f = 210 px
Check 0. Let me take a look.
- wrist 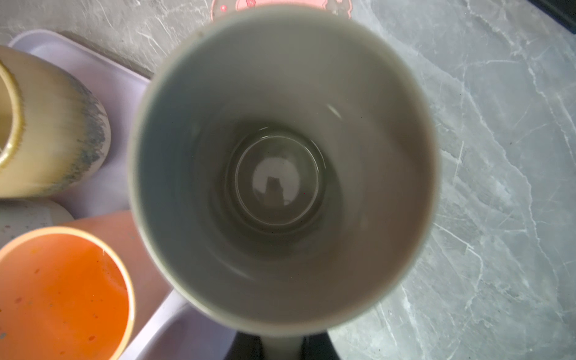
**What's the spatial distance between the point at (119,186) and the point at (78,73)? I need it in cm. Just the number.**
11

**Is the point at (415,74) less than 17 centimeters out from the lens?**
no

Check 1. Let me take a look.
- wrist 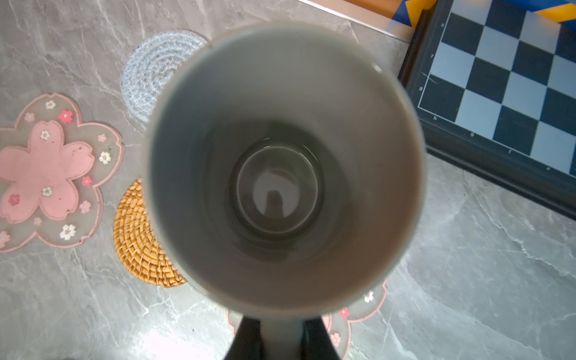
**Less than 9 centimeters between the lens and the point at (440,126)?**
no

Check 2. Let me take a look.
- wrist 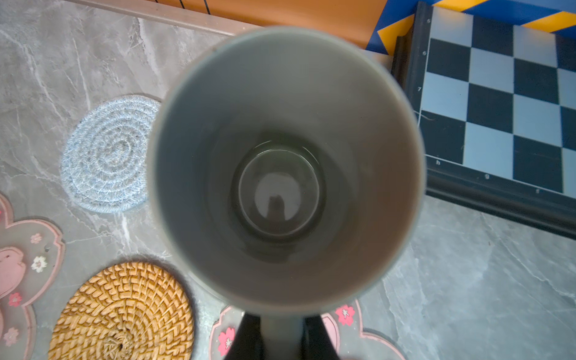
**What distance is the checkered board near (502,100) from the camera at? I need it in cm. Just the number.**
17

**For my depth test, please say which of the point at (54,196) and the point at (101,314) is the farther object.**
point at (54,196)

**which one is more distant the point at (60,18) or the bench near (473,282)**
point at (60,18)

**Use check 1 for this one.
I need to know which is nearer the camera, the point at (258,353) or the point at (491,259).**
point at (258,353)

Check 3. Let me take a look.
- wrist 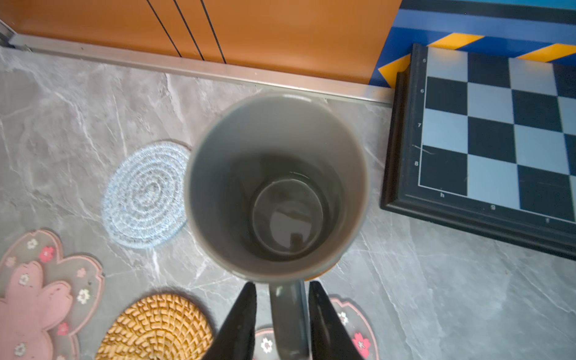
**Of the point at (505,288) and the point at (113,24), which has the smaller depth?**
point at (505,288)

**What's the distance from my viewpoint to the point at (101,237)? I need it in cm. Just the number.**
21

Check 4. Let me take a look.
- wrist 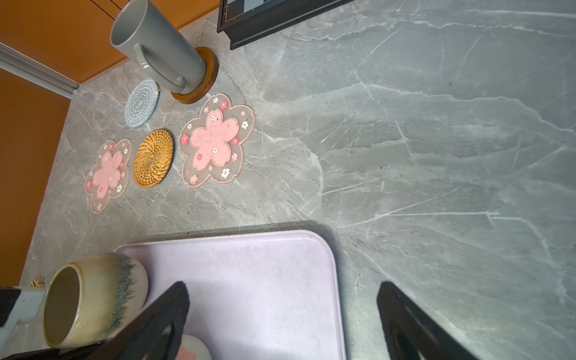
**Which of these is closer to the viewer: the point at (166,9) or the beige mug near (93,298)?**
beige mug near (93,298)

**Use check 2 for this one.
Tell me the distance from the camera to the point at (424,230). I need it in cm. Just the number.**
18

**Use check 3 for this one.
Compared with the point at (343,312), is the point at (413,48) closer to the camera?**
no

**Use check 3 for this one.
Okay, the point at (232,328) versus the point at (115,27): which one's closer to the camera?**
point at (232,328)

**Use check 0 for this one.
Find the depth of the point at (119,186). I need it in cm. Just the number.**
21

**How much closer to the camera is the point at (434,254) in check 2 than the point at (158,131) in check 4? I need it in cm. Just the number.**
21

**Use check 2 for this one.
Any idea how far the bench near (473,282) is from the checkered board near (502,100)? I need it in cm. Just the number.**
14

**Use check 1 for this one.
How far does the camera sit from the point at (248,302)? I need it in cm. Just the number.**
5

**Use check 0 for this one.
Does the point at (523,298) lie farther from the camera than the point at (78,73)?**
yes

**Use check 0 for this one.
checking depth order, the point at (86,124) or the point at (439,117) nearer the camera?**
point at (86,124)

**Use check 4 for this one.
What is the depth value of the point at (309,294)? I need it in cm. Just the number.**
23

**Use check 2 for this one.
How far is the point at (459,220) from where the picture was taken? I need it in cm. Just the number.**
19

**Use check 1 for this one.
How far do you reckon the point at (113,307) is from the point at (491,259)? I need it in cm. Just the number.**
37

